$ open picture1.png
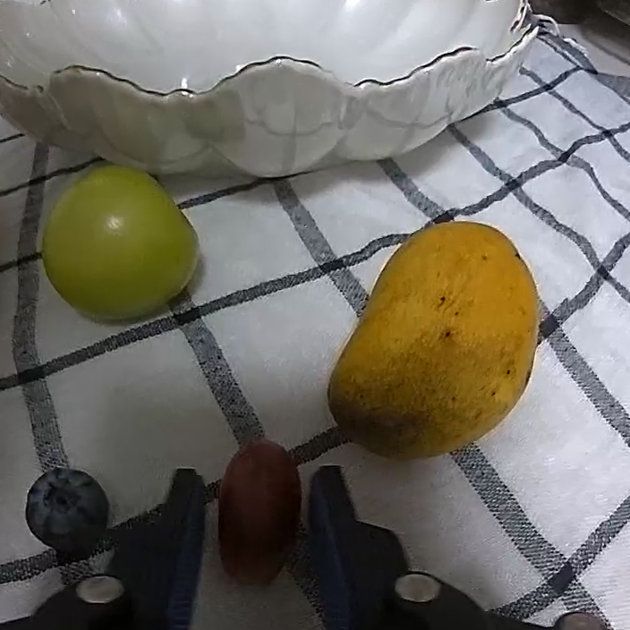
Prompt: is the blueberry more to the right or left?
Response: Left

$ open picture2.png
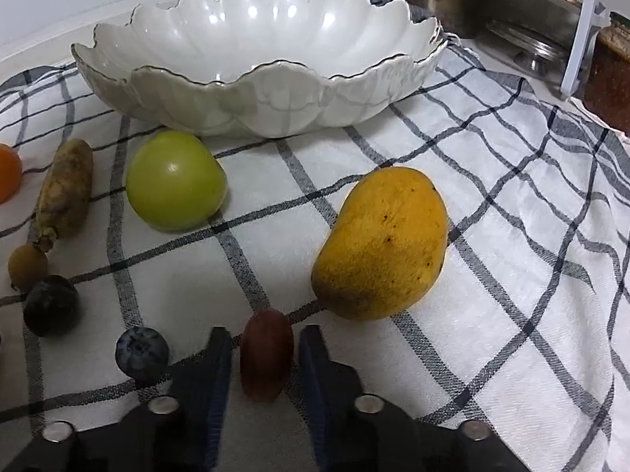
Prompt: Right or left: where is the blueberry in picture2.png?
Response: Left

